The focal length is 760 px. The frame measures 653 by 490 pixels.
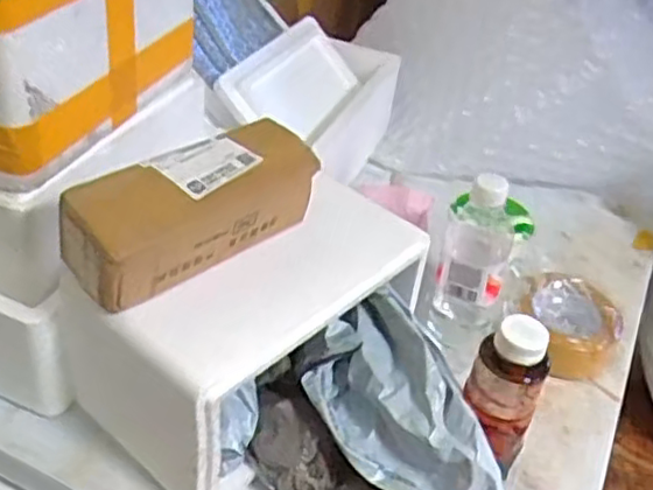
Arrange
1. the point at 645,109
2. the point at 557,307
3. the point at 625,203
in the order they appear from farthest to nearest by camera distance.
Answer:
1. the point at 645,109
2. the point at 625,203
3. the point at 557,307

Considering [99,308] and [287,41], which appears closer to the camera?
[99,308]

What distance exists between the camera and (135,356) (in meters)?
0.577

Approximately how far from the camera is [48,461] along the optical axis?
0.667 m

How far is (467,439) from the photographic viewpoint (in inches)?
24.18

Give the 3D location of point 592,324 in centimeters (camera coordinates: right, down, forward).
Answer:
(29.3, 8.8, 84.2)

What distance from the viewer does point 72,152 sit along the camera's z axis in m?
0.635

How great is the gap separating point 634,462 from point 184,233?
783 mm

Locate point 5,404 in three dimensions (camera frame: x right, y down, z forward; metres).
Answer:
(-0.301, 0.149, 0.708)

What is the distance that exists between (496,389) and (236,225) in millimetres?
244

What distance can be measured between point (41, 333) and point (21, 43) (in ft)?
0.785

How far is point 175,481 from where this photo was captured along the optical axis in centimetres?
64.3

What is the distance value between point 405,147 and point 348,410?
1.530ft

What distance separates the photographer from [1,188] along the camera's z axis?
604 millimetres

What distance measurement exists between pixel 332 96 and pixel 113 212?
60.8cm

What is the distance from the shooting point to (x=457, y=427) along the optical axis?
0.618m

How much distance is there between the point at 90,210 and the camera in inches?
22.06

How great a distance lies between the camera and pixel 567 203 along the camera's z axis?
1.092m

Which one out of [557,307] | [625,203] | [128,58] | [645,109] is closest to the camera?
[128,58]

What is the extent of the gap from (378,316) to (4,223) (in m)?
0.329

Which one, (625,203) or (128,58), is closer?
(128,58)

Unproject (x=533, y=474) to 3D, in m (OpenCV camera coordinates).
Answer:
(0.192, 0.212, 0.707)

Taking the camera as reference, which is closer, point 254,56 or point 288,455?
point 288,455
